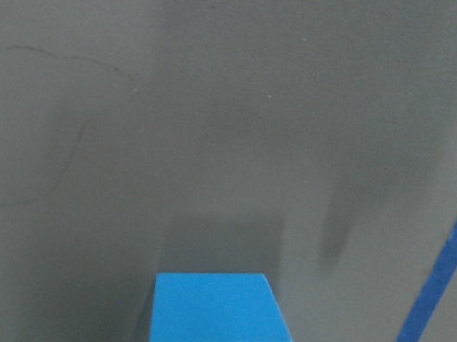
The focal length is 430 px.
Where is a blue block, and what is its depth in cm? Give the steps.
Position in the image: (219, 323)
Edges: (151, 323), (284, 323)
Span in the image = 284 − 151 = 133 px
Physical span ≈ 4.6 cm
Distance = focal length × physical span ÷ span in the image = 430 × 4.6 ÷ 133 = 14.9 cm
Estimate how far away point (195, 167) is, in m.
0.18
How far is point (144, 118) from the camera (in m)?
0.17
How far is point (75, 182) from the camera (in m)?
0.18
